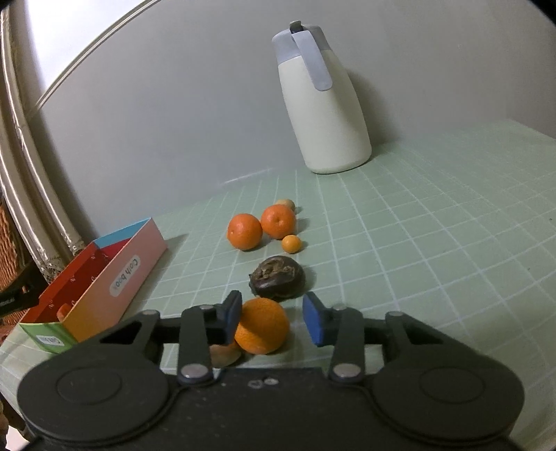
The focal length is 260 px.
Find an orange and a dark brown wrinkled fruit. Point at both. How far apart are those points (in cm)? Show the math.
Orange: pixel (262, 329), depth ≈ 15.6 cm
Dark brown wrinkled fruit: pixel (278, 277), depth ≈ 20.6 cm
Offset across the image ≈ 2.8 cm
Depth offset = 20.6 - 15.6 = 5.0 cm
Straight-line distance = √(offset across the image² + depth offset²) = √(2.8² + 5.0²) = 5.7 cm
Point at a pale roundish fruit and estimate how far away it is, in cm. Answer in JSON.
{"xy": [224, 353], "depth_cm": 15.9}
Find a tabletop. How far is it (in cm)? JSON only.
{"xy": [434, 243], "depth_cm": 20.2}
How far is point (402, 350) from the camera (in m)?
0.062
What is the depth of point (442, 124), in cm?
46.4
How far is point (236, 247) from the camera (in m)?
0.309
